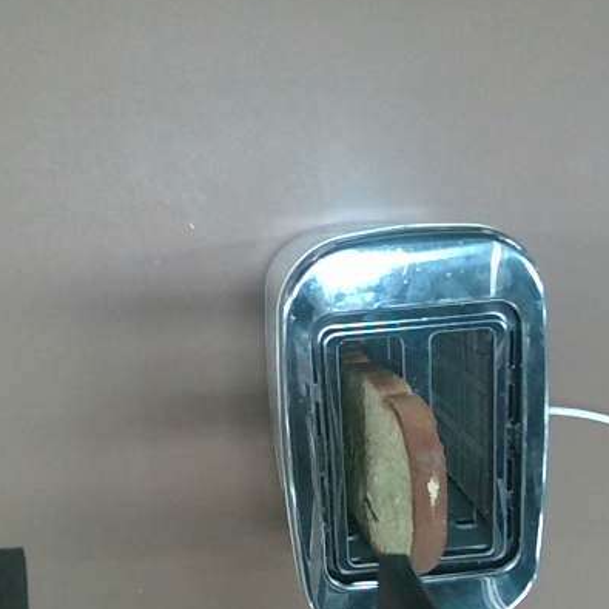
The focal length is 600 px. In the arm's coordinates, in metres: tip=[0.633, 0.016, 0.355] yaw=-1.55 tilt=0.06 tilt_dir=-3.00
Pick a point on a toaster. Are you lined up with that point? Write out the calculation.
Toaster: at (397, 262)
Going straight down, the gripper lands at: (228, 348)
Error right in the image ≈ 0.096 m
Error up in the image ≈ 0.076 m
Image right, in the arm's axes = (cos(yaw), sin(yaw)) = (cos(-1.55), sin(-1.55)) = (0.021, -1.000)
Image up, in the arm's axes = (-sin(yaw), cos(yaw)) = (1.000, 0.021)
Move = error right × image right + error up × image up = 0.096 × (0.021, -1.000) + 0.076 × (1.000, 0.021) = (0.078, -0.094) m
Goal = tip + move = (0.633, 0.016) + (0.078, -0.094) = (0.711, -0.078) m
Length of the move = √(0.078² + (-0.094)²) = 0.122 m
Lined up (within 0.02 m)? 0.122 ≥ 0.02, so no
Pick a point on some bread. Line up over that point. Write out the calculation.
Bread: at (390, 461)
Going straight down, the gripper lands at: (228, 348)
Error right in the image ≈ 0.089 m
Error up in the image ≈ -0.028 m
Image right, in the arm's axes = (cos(yaw), sin(yaw)) = (cos(-1.55), sin(-1.55)) = (0.021, -1.000)
Image up, in the arm's axes = (-sin(yaw), cos(yaw)) = (1.000, 0.021)
Move = error right × image right + error up × image up = 0.089 × (0.021, -1.000) + (-0.028) × (1.000, 0.021) = (-0.026, -0.090) m
Goal = tip + move = (0.633, 0.016) + (-0.026, -0.090) = (0.607, -0.074) m
Length of the move = √((-0.026)² + (-0.090)²) = 0.094 m
Already lined up (within 0.02 m)? 0.094 ≥ 0.02, so no
